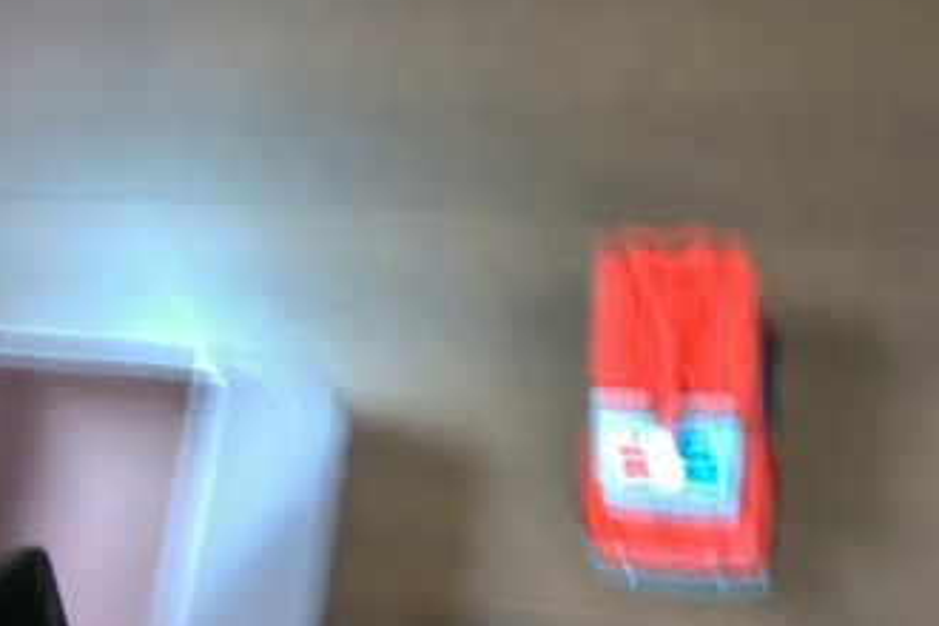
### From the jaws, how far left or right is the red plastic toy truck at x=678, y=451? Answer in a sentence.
Lining my fingers up with the red plastic toy truck at x=678, y=451 takes a sideways move of 42 mm to the right.

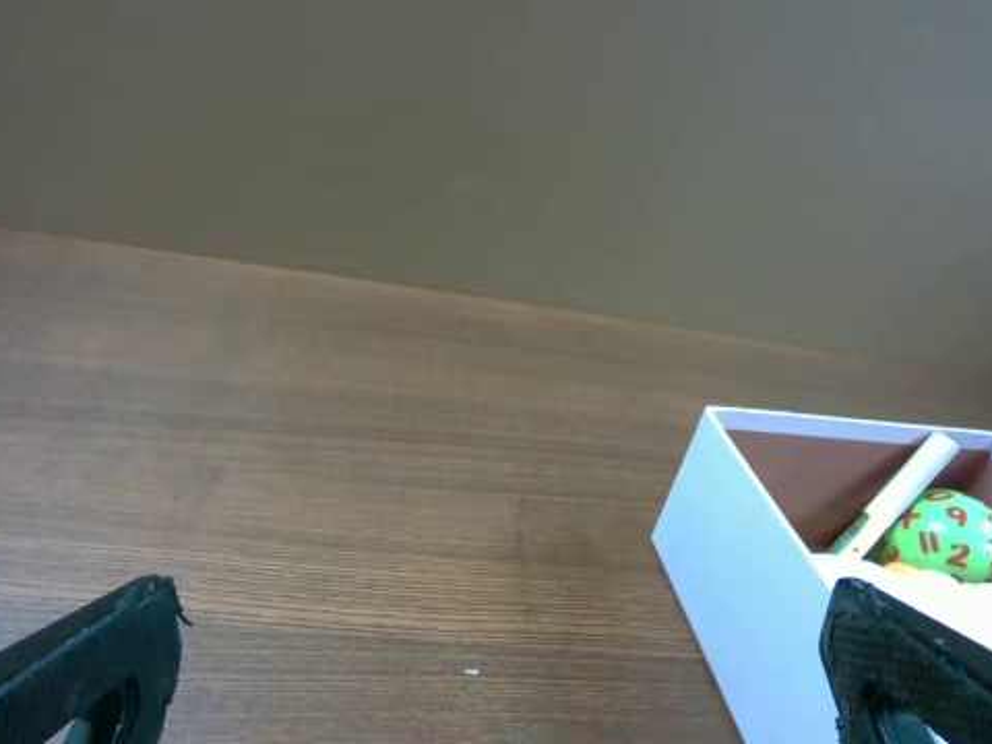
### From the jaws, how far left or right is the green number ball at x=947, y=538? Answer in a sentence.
Lining my fingers up with the green number ball at x=947, y=538 takes a sideways move of 228 mm to the right.

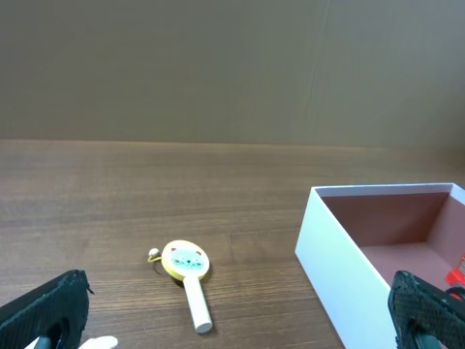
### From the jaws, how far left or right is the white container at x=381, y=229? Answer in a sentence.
Lining my fingers up with the white container at x=381, y=229 takes a sideways move of 169 mm to the right.

